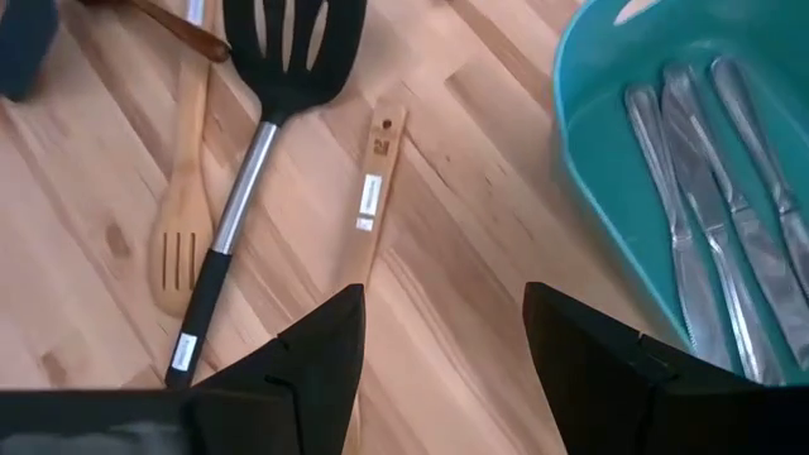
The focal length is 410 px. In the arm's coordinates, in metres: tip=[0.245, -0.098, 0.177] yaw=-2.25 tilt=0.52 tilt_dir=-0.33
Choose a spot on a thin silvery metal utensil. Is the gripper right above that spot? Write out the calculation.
Thin silvery metal utensil: at (698, 302)
Going straight down, the gripper lands at: (476, 287)
Offset right in the image ≈ 0.145 m
Offset up in the image ≈ -0.009 m
Image right, in the arm's axes = (cos(yaw), sin(yaw)) = (cos(-2.25), sin(-2.25)) = (-0.628, -0.778)
Image up, in the arm's axes = (-sin(yaw), cos(yaw)) = (0.778, -0.628)
Move = offset right × image right + offset up × image up = 0.145 × (-0.628, -0.778) + (-0.009) × (0.778, -0.628) = (-0.098, -0.107) m
Target = tip + move = (0.245, -0.098) + (-0.098, -0.107) = (0.147, -0.205) m
Distance to move = √((-0.098)² + (-0.107)²) = 0.145 m
Lined up (within 0.02 m)? 0.145 ≥ 0.02, so no
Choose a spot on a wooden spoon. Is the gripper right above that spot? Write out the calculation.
Wooden spoon: at (200, 39)
Going straight down, the gripper lands at: (476, 287)
Offset right in the image ≈ -0.215 m
Offset up in the image ≈ 0.194 m
Image right, in the arm's axes = (cos(yaw), sin(yaw)) = (cos(-2.25), sin(-2.25)) = (-0.628, -0.778)
Image up, in the arm's axes = (-sin(yaw), cos(yaw)) = (0.778, -0.628)
Move = offset right × image right + offset up × image up = -0.215 × (-0.628, -0.778) + 0.194 × (0.778, -0.628) = (0.286, 0.045) m
Target = tip + move = (0.245, -0.098) + (0.286, 0.045) = (0.531, -0.053) m
Distance to move = √(0.286² + 0.045²) = 0.290 m
Lined up (within 0.02 m)? 0.290 ≥ 0.02, so no
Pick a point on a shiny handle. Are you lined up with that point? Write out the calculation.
Shiny handle: at (728, 77)
Going straight down, the gripper lands at: (476, 287)
Offset right in the image ≈ 0.173 m
Offset up in the image ≈ 0.144 m
Image right, in the arm's axes = (cos(yaw), sin(yaw)) = (cos(-2.25), sin(-2.25)) = (-0.628, -0.778)
Image up, in the arm's axes = (-sin(yaw), cos(yaw)) = (0.778, -0.628)
Move = offset right × image right + offset up × image up = 0.173 × (-0.628, -0.778) + 0.144 × (0.778, -0.628) = (0.003, -0.225) m
Target = tip + move = (0.245, -0.098) + (0.003, -0.225) = (0.248, -0.323) m
Distance to move = √(0.003² + (-0.225)²) = 0.225 m
Lined up (within 0.02 m)? 0.225 ≥ 0.02, so no
